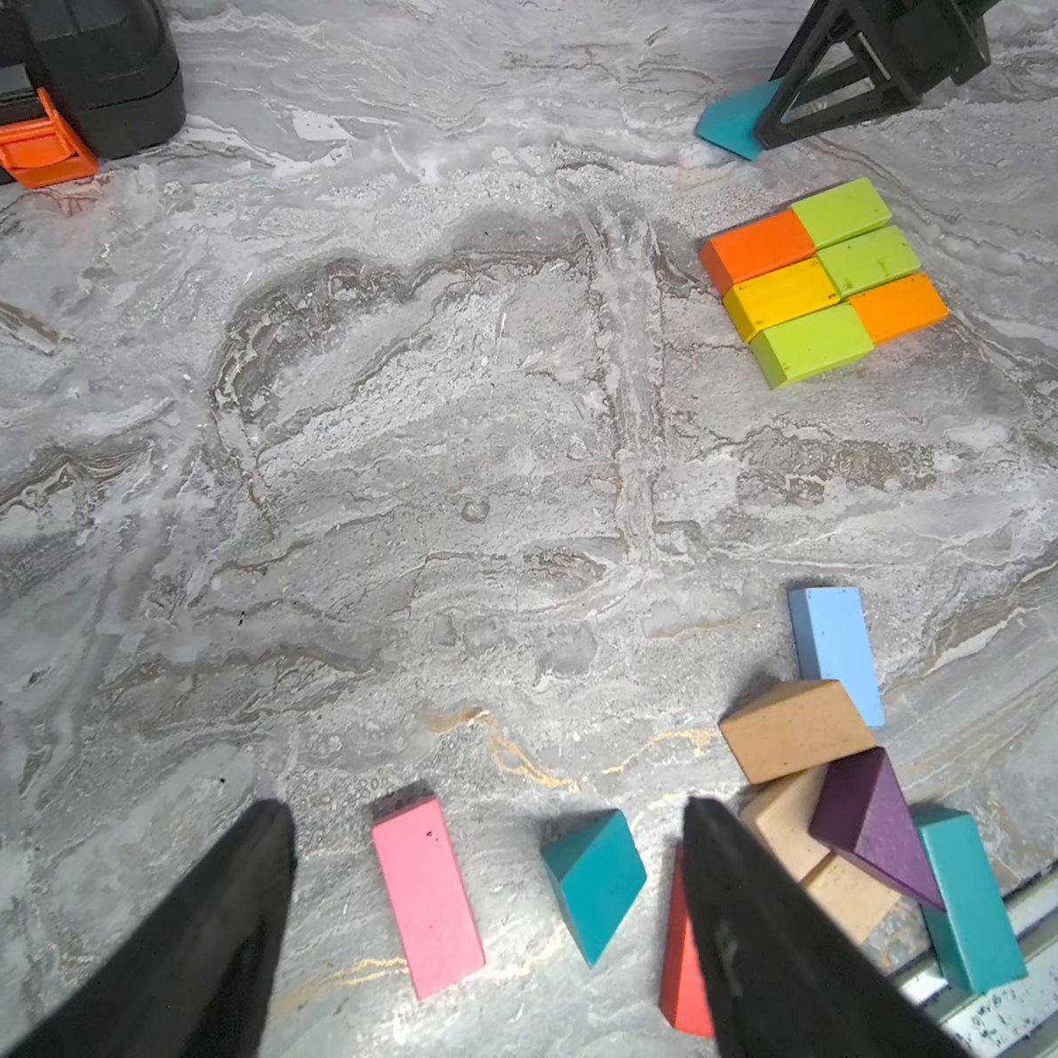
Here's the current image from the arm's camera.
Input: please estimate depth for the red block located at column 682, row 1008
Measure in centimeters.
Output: ~23.7 cm.
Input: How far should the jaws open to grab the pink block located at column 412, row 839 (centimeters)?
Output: ~2.9 cm.
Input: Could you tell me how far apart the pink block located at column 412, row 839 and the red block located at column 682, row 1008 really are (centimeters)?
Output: ~12.5 cm.
